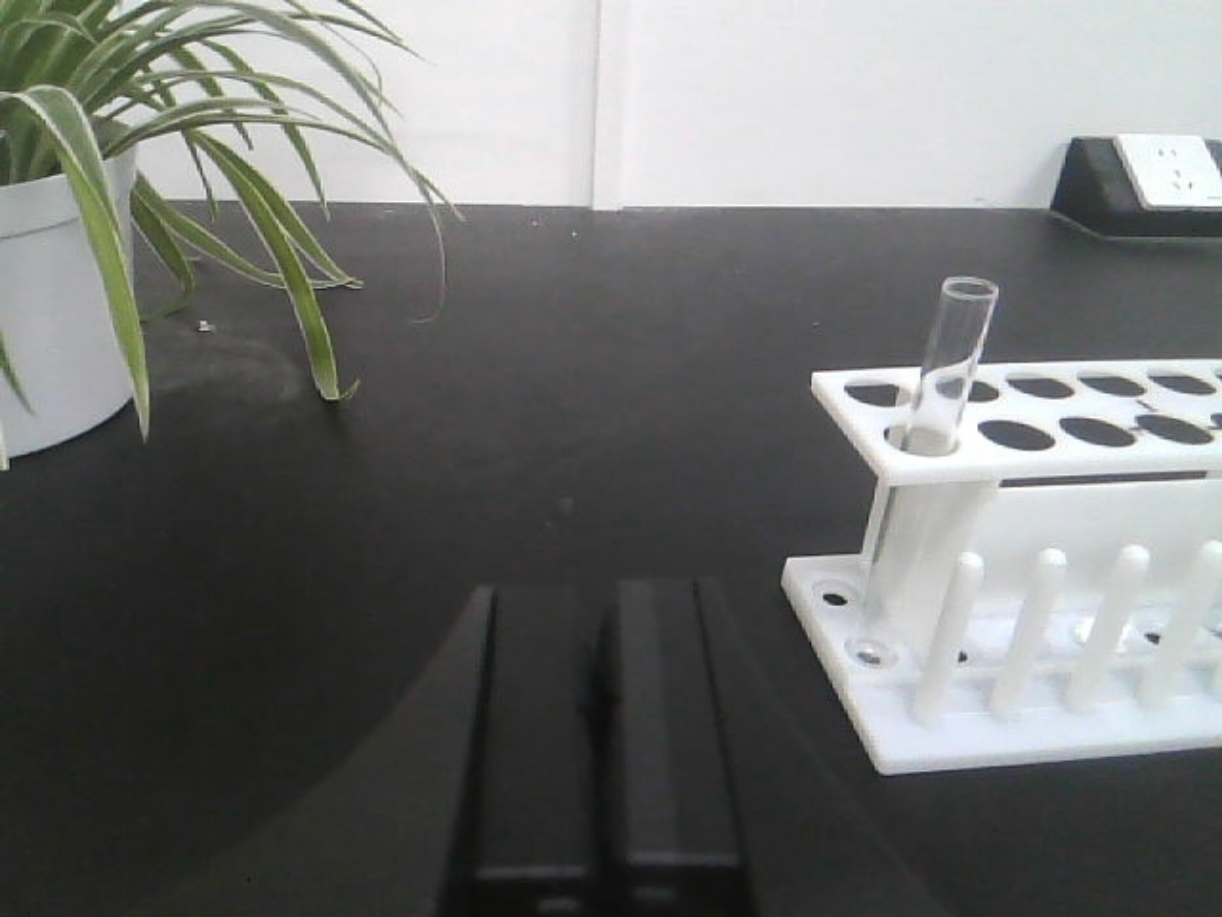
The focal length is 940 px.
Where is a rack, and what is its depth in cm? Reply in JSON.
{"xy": [1070, 518], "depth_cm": 32.7}
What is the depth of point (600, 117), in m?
0.81
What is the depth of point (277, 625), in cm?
35.1
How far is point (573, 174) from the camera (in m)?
0.84
